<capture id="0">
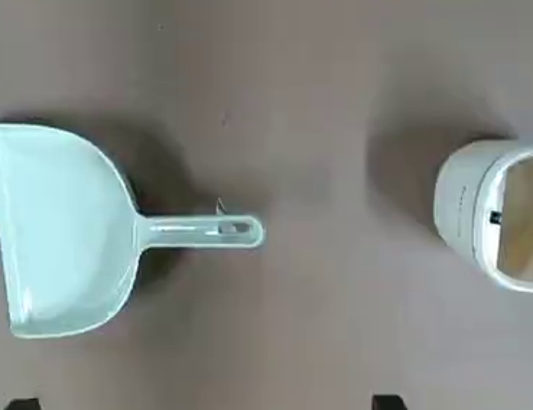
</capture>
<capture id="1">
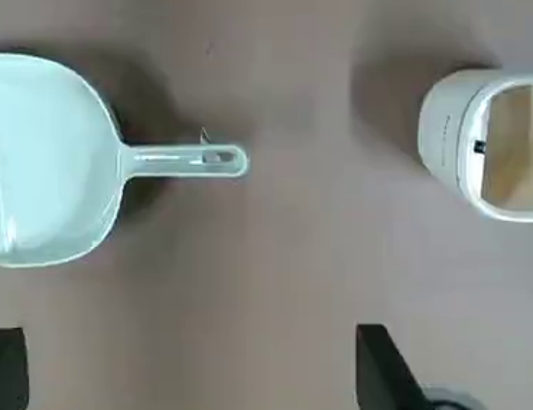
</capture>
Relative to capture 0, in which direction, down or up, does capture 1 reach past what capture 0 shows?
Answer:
Down
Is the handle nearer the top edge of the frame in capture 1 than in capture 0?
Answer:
Yes
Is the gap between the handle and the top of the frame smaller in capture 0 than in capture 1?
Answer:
No
